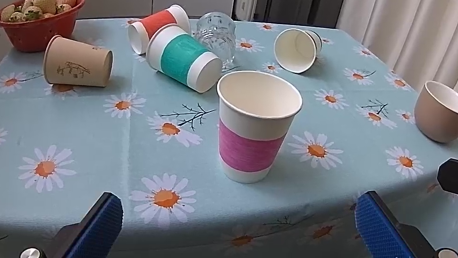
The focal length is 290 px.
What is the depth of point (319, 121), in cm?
39.2
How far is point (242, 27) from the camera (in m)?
0.64
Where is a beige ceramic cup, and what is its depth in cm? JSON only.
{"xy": [442, 110], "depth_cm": 35.8}
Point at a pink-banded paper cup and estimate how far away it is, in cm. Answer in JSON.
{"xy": [256, 144], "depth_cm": 24.7}
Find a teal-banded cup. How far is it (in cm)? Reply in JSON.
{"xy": [174, 55], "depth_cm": 37.4}
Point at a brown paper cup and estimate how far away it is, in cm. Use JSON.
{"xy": [70, 61], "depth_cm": 33.0}
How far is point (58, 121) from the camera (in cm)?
30.4
